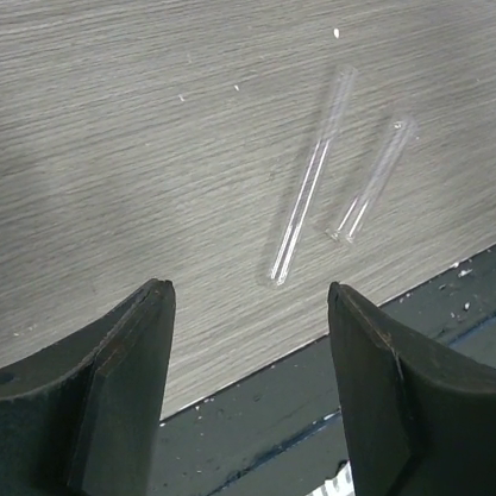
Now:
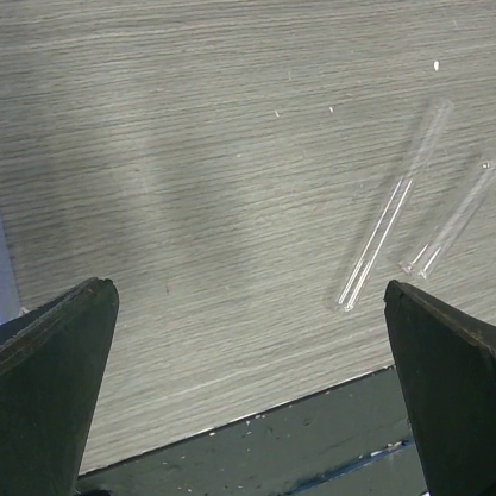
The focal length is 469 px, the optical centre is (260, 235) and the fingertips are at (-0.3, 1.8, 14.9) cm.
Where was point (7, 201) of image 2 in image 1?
out of view
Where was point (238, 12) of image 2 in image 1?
out of view
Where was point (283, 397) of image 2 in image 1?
[230, 378]
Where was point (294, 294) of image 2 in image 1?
[225, 275]
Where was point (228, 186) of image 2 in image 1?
[142, 176]
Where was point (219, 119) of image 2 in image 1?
[122, 110]
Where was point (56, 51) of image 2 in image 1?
out of view
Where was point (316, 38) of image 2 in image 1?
[212, 17]
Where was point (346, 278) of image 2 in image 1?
[275, 253]
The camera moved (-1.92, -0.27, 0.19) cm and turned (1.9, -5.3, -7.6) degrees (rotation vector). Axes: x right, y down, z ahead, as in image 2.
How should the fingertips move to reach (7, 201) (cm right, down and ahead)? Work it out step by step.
In image 1: out of view, so can't triangulate
Estimated depth ≈ 22.4 cm
Right of the camera = (x − centre x) × depth / focal length = (7 − 260) × 22.4 / 469 = -12.1 cm
Down from the camera = (y − centre y) × depth / focal length = (201 − 235) × 22.4 / 469 = -1.6 cm
Offset = (right, down, depth) − fingertips = (-12.1, -1.6, 22.4) − (-0.3, 1.8, 14.9) = (-11.8, -3.4, 7.5) cm
Is that point where the fingertips would close? no
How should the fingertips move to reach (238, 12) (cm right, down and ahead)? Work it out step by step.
In image 1: out of view, so can't triangulate
Estimated depth ≈ 24.9 cm
Right of the camera ≈ -1.2 cm
Down from the camera ≈ -12.0 cm
Offset = (right, down, depth) − fingertips = (-1.2, -12.0, 24.9) − (-0.3, 1.8, 14.9) = (-0.9, -13.8, 10.0) cm
Is that point where the fingertips would close? no
